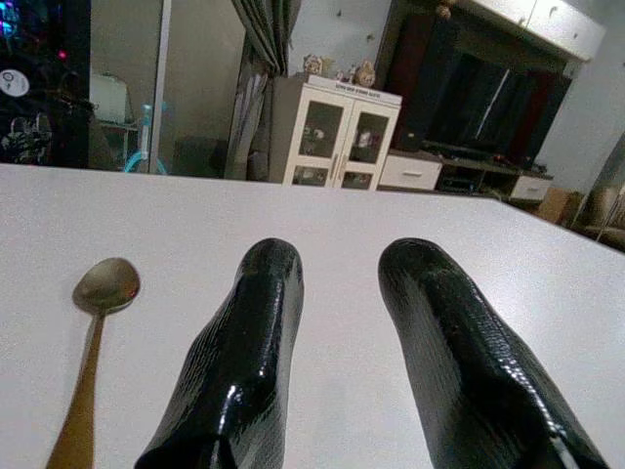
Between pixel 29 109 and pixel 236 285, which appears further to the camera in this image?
pixel 29 109

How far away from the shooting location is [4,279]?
0.905 ft

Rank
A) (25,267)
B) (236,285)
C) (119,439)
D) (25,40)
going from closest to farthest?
(236,285), (119,439), (25,267), (25,40)

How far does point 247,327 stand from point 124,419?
0.580 feet

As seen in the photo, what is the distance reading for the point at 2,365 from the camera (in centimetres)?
21.1

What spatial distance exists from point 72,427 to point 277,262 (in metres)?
0.170

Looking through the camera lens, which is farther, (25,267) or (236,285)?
(25,267)

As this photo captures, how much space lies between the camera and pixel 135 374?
0.227m

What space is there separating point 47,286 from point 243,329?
0.917 ft

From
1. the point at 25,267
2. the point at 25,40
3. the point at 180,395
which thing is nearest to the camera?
the point at 180,395

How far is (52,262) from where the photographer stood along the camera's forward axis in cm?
30.8

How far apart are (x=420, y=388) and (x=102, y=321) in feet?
0.799

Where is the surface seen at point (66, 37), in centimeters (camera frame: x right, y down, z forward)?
(-58.2, -46.0, 92.2)

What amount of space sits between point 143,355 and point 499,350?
232mm

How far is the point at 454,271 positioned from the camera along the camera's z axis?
0.083 m

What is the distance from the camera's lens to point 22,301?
0.260 metres

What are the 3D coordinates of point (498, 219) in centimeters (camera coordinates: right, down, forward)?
(39.0, -2.8, 82.6)

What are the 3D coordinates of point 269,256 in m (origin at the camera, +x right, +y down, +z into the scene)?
(-0.011, 0.006, 0.094)

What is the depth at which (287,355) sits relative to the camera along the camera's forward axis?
72mm

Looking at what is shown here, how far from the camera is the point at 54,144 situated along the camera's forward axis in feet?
3.045

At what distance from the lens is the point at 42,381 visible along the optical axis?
20.8 cm

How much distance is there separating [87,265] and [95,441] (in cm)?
16.8
